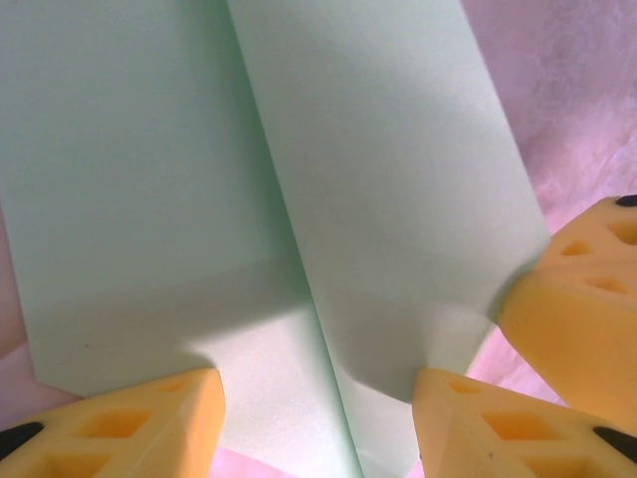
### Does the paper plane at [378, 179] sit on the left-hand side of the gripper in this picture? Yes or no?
no

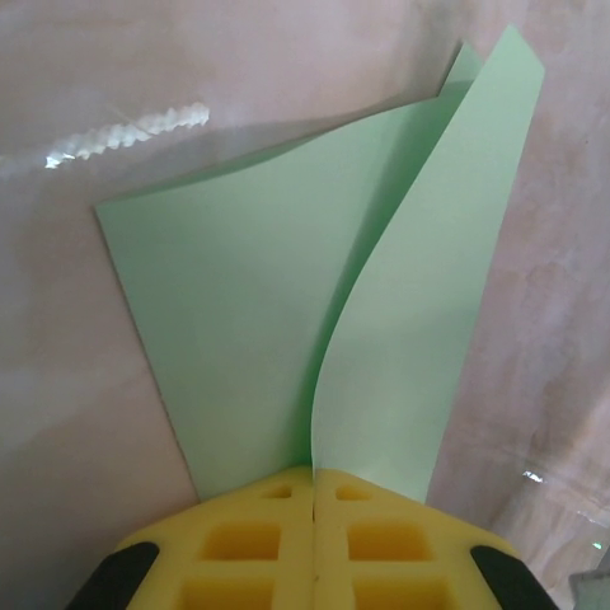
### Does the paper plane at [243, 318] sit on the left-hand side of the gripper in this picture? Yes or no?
yes

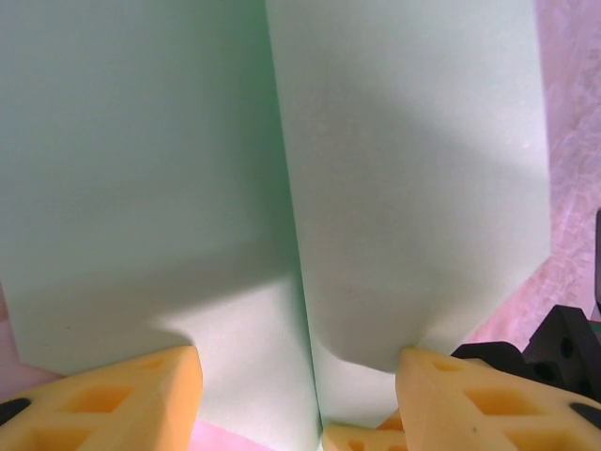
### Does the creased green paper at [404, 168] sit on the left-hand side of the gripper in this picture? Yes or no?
no

